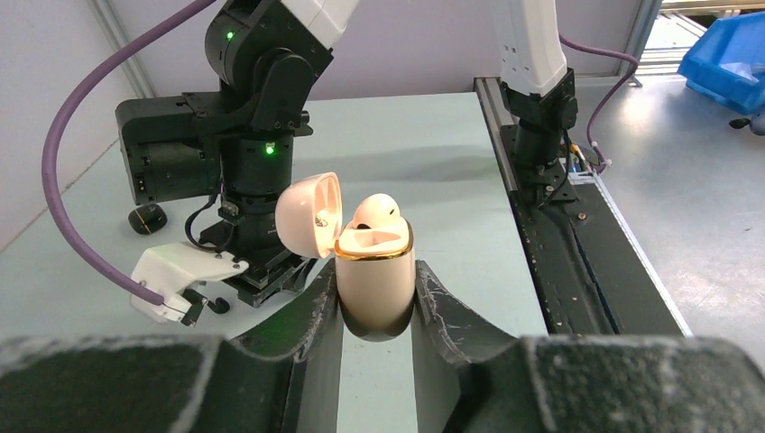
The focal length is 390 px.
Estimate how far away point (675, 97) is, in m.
0.703
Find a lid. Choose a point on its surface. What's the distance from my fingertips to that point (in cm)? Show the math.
Where the fingertips would meet: at (381, 266), depth ≈ 14.9 cm
Lid: at (309, 205), depth ≈ 10.3 cm
Ahead = object depth - fingertip depth = 10.3 - 14.9 = -4.6 cm
Right of the fingertips ≈ -1.8 cm
Down from the fingertips ≈ -2.2 cm
Straight-line distance = sqrt(ahead^2 + right^2 + down^2) = sqrt((-4.6)^2 + (-1.8)^2 + (-2.2)^2) = 5.4 cm
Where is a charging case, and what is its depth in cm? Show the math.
Pixel: (373, 252)
Edges: (304, 180), (410, 316)
Span in the image = sqrt((410 - 304)^2 + (316 - 180)^2) = 172 px
Actual span ≈ 4.9 cm
Distance = focal length * actual span / span in the image = 390 * 4.9 / 172 = 11.1 cm
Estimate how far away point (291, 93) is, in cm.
27.1
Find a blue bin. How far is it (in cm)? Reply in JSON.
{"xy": [723, 62], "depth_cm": 71.2}
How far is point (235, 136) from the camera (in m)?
0.277
